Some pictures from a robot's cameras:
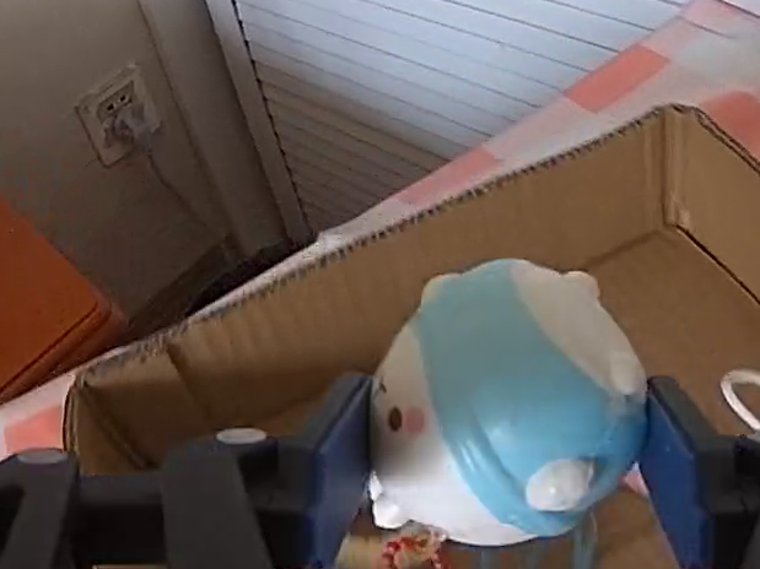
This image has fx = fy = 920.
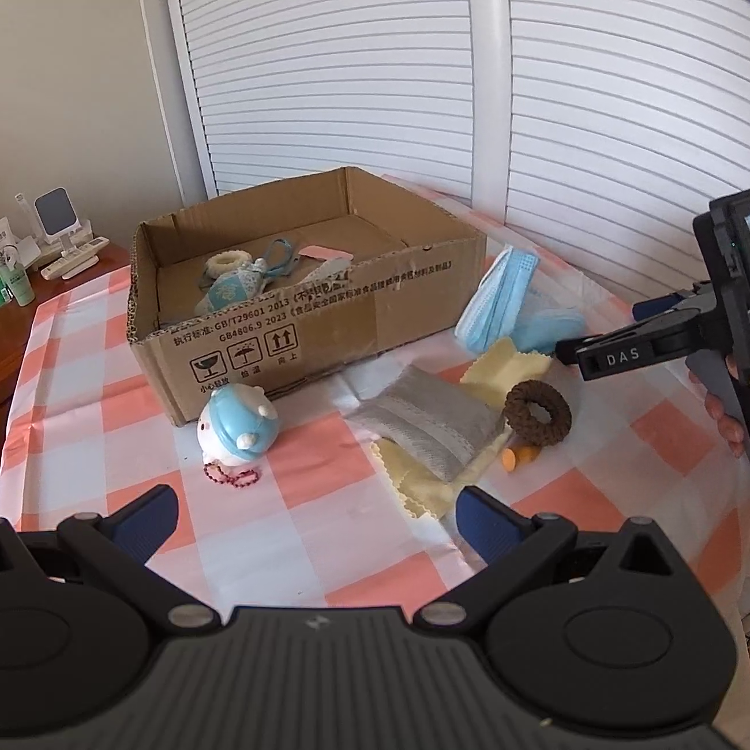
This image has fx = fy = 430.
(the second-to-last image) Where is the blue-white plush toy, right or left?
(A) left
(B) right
(B)
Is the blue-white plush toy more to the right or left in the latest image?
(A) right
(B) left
(B)
